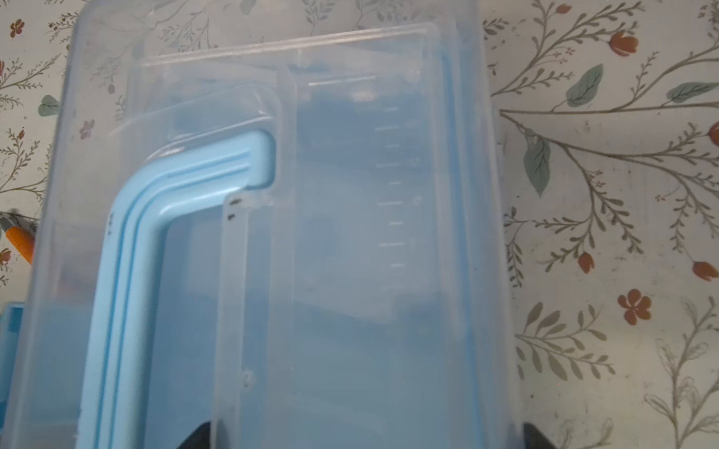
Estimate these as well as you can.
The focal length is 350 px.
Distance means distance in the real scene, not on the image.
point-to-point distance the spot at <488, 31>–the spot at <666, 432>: 24 centimetres
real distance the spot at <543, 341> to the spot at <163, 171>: 19 centimetres
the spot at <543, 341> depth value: 19 centimetres
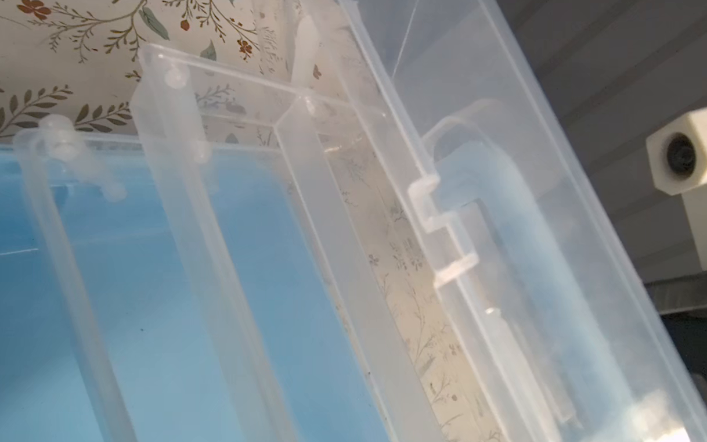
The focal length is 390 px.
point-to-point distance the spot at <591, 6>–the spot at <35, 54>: 45 centimetres
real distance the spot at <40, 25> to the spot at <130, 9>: 6 centimetres
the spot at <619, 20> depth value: 37 centimetres
